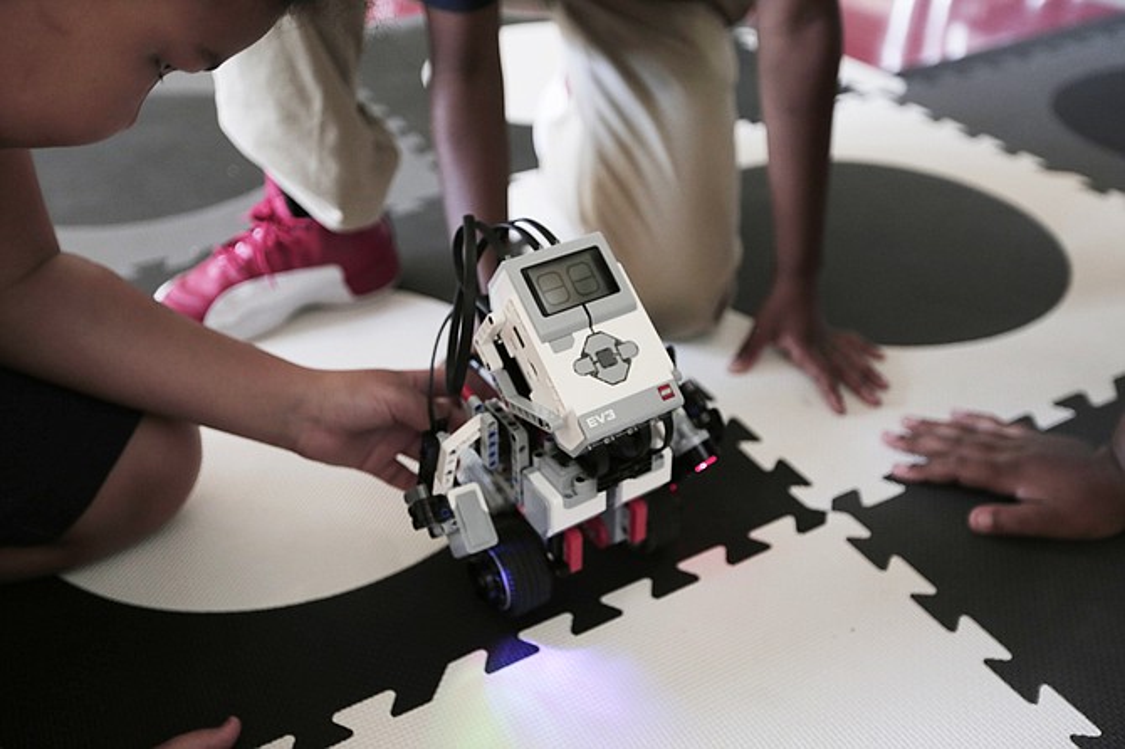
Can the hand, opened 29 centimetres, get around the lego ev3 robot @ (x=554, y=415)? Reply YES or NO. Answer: YES
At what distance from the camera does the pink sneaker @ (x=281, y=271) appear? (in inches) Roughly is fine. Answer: I'd say 49 inches.
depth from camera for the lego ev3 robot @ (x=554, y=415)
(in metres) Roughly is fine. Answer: It's 0.85 metres away.
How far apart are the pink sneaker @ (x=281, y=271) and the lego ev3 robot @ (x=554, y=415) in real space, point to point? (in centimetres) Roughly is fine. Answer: Somewhere around 45 centimetres.
